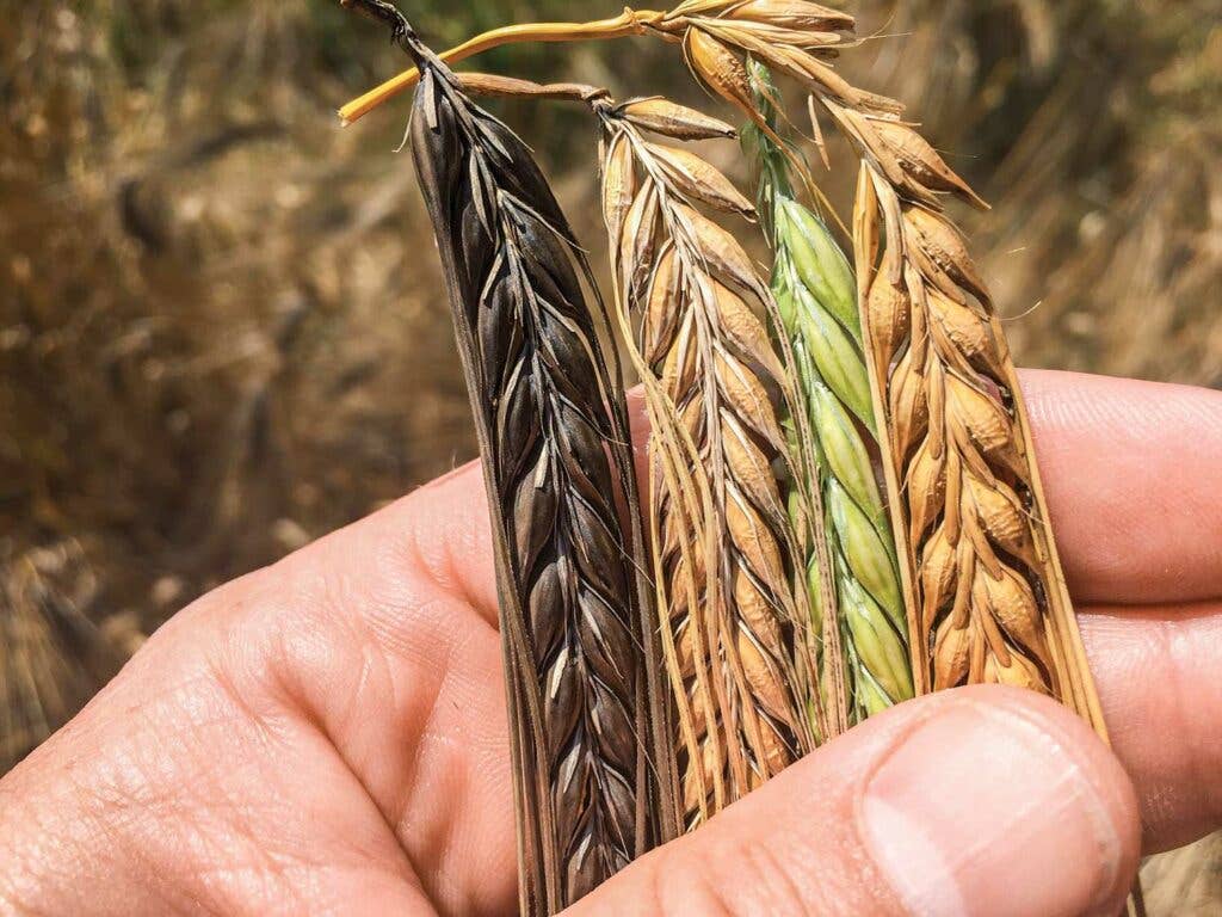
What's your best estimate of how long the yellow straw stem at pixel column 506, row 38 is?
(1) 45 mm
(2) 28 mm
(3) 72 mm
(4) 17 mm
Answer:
2
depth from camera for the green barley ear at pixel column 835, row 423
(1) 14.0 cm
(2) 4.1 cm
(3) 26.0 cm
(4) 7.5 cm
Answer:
1
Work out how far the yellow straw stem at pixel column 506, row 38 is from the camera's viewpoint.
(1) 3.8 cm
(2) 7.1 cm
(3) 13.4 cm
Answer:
3
